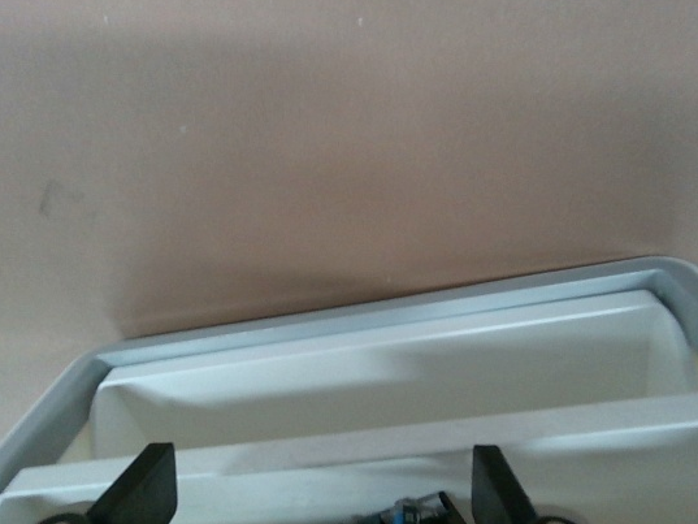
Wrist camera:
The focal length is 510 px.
I'd like to know the distance between the surface at (597, 182) and the drawers seen at (380, 381). Reply in plain English.
Taking depth into account, the surface at (597, 182) and the drawers seen at (380, 381) are 4.8 inches apart.
From the camera's point of view, is the surface at (116, 423) or the surface at (597, 182) farther away? Reply in plain English.
Of the surface at (597, 182) and the surface at (116, 423), the camera is farther from the surface at (116, 423).
What's the camera depth reading for the drawers seen at (380, 381)? Reply in plain English.
The drawers seen at (380, 381) have a depth from the camera of 8.7 inches.
How far does the surface at (354, 169) lie from the point of view of this shot? Reply in plain English.
The distance between the lens and the surface at (354, 169) is 8.1 inches.
Which object lies further away from the lens, the surface at (334, 470) or the surface at (432, 209)? Reply in plain English.
From the camera's viewpoint, the farther of the surface at (334, 470) and the surface at (432, 209) is the surface at (432, 209).
camera to the surface at (436, 467) distance pls
Reply in plain English.
The camera is separated from the surface at (436, 467) by 6.1 inches.
distance camera the surface at (373, 13)
Reply in plain English.
The picture puts the surface at (373, 13) at a depth of 7.0 inches.
